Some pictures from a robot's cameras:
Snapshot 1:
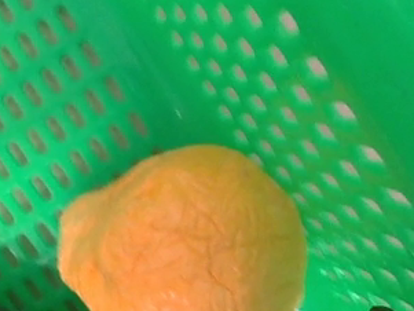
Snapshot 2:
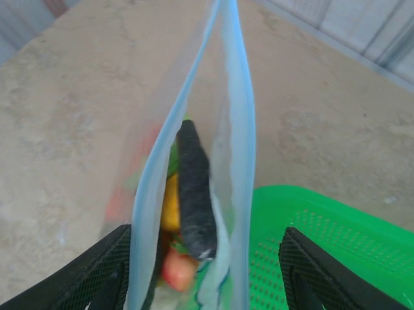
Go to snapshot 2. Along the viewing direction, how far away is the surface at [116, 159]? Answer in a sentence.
From where the picture was taken, the surface at [116, 159] is about 38.0 cm away.
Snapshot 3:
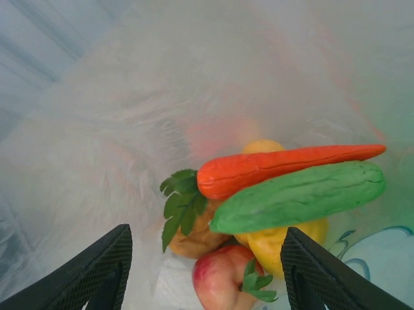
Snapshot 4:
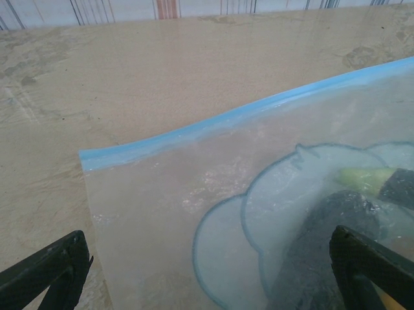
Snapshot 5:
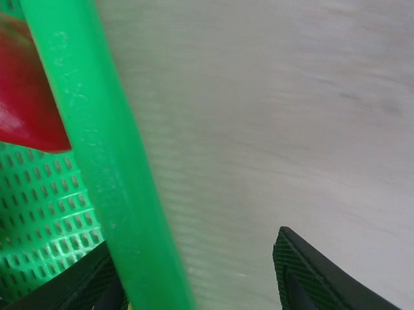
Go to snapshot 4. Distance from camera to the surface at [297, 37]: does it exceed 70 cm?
no
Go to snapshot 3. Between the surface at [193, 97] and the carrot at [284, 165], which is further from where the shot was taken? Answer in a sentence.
Between the carrot at [284, 165] and the surface at [193, 97], the object deeper in the scene is the surface at [193, 97].
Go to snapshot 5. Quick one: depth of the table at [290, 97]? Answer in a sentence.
The range from the camera to the table at [290, 97] is 14.6 cm.
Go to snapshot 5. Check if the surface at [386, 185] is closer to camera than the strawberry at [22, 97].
no
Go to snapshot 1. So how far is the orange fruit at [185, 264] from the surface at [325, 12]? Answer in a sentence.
The distance of the orange fruit at [185, 264] from the surface at [325, 12] is about 5.4 cm.
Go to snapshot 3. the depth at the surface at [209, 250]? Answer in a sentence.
The picture puts the surface at [209, 250] at a depth of 23.5 cm.
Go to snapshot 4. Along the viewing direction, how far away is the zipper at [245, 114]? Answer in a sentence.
The distance from the camera to the zipper at [245, 114] comes out to 23.7 cm.
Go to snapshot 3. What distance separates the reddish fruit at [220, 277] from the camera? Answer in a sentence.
From where the picture was taken, the reddish fruit at [220, 277] is about 20.4 cm away.
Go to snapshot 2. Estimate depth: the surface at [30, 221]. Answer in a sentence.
From the look of it, the surface at [30, 221] is 36.3 cm from the camera.
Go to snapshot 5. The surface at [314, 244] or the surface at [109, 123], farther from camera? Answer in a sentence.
Depth comparison of the surface at [314, 244] and the surface at [109, 123]: the farther is the surface at [314, 244].
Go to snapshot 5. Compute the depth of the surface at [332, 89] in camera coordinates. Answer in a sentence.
The camera is separated from the surface at [332, 89] by 14.5 cm.
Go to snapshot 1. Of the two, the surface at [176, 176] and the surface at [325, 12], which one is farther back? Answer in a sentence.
Seen from the camera, of the surface at [176, 176] and the surface at [325, 12] the further one is the surface at [176, 176].
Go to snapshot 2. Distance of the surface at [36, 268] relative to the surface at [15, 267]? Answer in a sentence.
Measured in 3D, the distance from the surface at [15, 267] to the surface at [36, 268] is 3.1 cm.
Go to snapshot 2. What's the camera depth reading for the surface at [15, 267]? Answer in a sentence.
From where the picture was taken, the surface at [15, 267] is about 34.4 cm away.
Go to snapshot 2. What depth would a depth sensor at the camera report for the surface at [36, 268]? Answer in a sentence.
The distance from the camera to the surface at [36, 268] is 34.1 cm.
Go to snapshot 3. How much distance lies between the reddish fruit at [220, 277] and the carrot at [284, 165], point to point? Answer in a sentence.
The actual distance between the reddish fruit at [220, 277] and the carrot at [284, 165] is close to 10.4 cm.
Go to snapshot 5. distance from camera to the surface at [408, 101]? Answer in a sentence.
From the lens, the surface at [408, 101] is about 14.4 cm away.
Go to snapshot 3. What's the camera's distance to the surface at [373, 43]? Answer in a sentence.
The surface at [373, 43] lies at roughly 30.4 cm from the camera.
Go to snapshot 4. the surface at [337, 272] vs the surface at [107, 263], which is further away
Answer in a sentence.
Ranking the surface at [337, 272] and the surface at [107, 263] by depth, the farther comes out as the surface at [107, 263].
